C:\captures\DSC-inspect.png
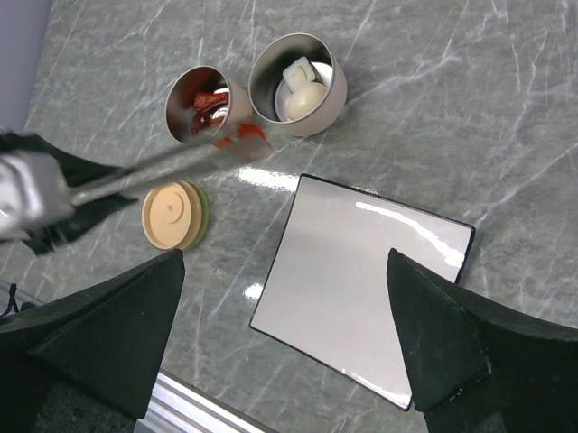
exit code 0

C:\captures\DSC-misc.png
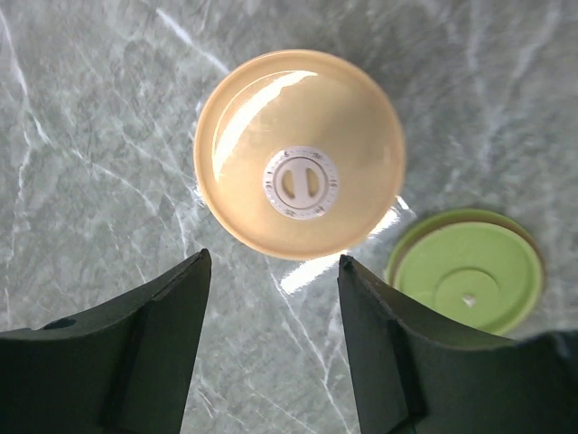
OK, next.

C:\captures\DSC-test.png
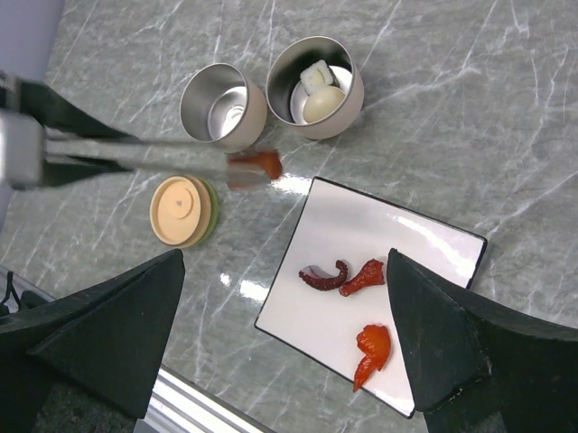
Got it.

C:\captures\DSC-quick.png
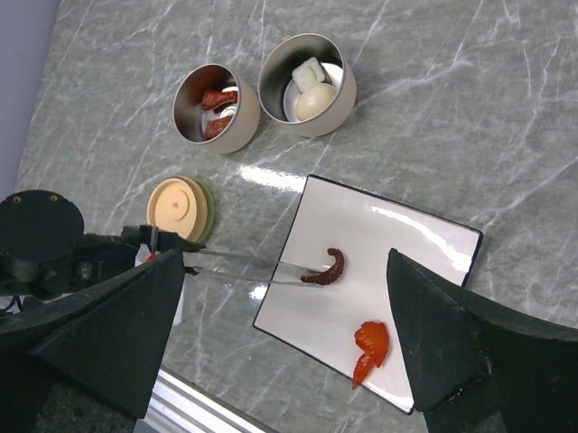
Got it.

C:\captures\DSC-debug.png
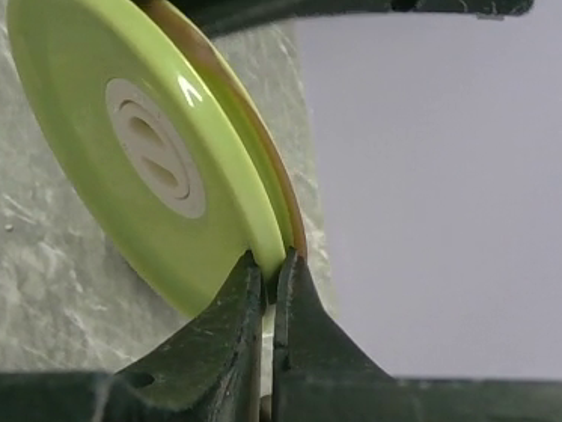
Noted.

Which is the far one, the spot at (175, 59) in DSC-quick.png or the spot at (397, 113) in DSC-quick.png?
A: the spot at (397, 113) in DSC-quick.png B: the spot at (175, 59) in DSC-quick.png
B

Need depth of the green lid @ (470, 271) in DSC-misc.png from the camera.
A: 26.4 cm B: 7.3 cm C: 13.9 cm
A

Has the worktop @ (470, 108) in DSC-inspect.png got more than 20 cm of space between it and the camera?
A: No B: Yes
B

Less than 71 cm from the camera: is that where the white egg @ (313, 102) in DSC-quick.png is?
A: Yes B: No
A

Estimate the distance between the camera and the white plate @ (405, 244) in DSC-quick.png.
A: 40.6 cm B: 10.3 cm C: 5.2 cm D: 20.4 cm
A

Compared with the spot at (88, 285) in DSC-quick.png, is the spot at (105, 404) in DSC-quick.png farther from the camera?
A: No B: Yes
A

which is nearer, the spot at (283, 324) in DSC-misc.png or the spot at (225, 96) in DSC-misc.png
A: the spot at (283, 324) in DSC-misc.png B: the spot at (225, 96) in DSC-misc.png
B

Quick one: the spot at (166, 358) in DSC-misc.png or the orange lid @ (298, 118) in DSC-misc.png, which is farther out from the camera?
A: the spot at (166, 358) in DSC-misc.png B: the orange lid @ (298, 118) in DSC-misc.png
B

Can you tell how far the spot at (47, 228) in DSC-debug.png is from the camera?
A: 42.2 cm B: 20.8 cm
A

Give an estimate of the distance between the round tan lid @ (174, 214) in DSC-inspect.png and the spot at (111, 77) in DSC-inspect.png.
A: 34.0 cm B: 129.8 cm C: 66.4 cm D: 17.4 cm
A

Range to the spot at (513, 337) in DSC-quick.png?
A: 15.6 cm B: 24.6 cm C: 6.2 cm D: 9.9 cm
C

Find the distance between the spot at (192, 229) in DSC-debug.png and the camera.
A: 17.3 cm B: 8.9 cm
A

